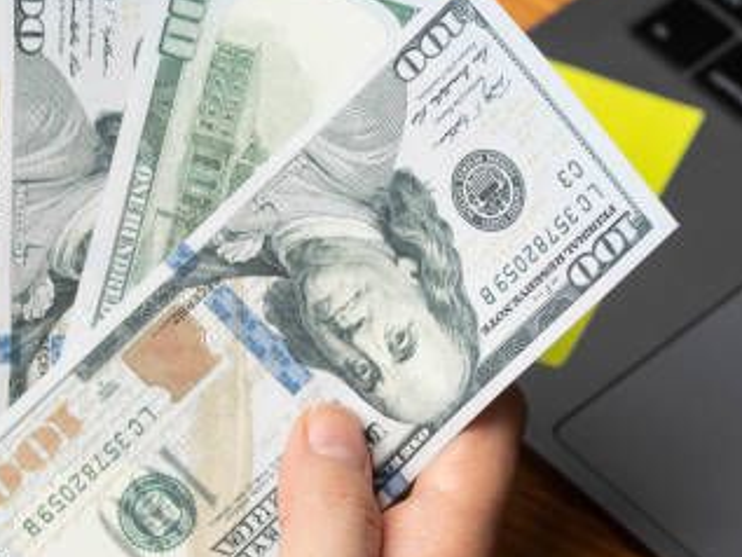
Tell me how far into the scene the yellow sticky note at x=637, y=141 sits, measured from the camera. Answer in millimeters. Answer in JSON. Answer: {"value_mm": 632}
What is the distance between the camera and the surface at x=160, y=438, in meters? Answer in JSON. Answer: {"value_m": 0.556}
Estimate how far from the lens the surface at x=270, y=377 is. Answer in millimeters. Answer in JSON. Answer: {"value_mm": 556}
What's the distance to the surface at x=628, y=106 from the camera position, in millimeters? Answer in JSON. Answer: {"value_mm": 638}
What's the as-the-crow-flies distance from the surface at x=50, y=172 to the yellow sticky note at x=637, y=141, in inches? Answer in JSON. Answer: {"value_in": 6.1}
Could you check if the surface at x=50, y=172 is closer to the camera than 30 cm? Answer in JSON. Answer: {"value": false}
